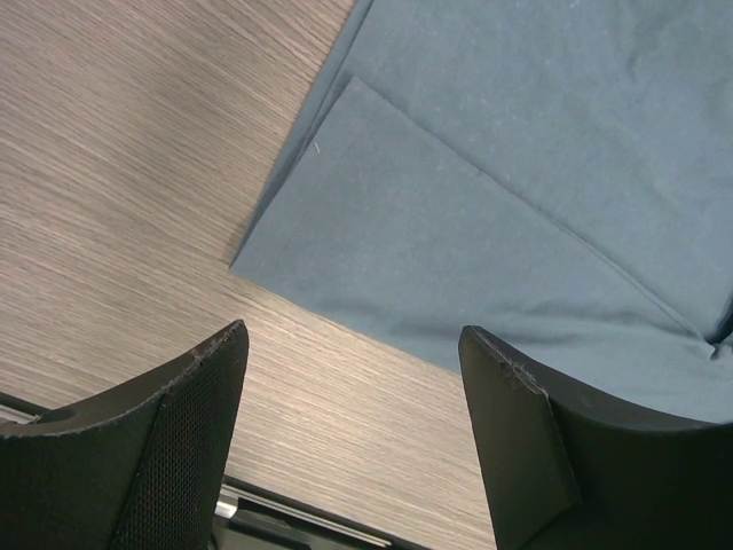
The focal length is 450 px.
**Is it pixel column 100, row 147 or pixel column 649, row 132 that's closer to the camera?**
pixel column 100, row 147

**Distance from camera: which is greater, pixel column 124, row 376 or pixel column 7, row 146?**
pixel column 124, row 376

**distance camera pixel column 383, row 272
Measure in millimeters.**
~306 millimeters

**Depth comparison between pixel column 111, row 65 and pixel column 171, row 470: which is farther?**
pixel column 111, row 65

**How far is pixel column 383, row 272 from pixel column 649, row 132 in millimeters?**
~223 millimeters

